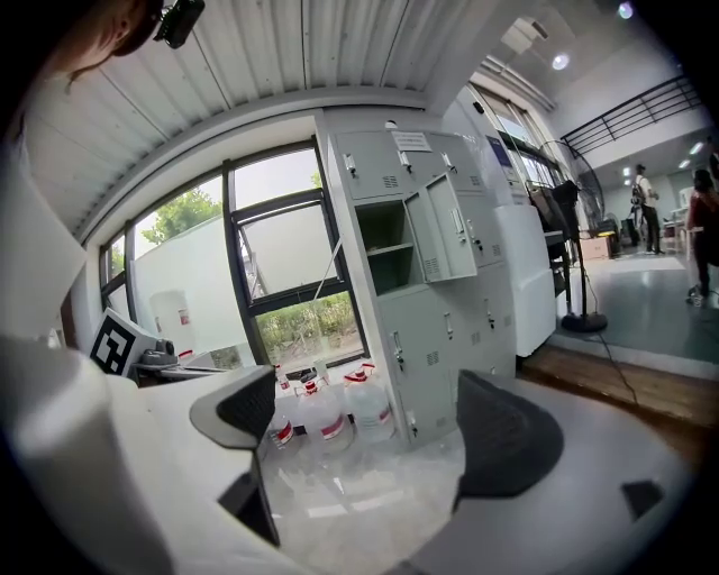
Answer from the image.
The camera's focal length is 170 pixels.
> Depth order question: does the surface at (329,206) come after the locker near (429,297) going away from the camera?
yes
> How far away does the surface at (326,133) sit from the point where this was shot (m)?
It's about 1.119 m away.
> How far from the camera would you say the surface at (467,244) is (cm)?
Somewhere near 56.6 cm.
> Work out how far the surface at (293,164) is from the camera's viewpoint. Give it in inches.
About 54.7 in.
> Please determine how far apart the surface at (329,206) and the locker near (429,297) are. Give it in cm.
Looks like 113.5 cm.
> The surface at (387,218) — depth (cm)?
104.1 cm from the camera.
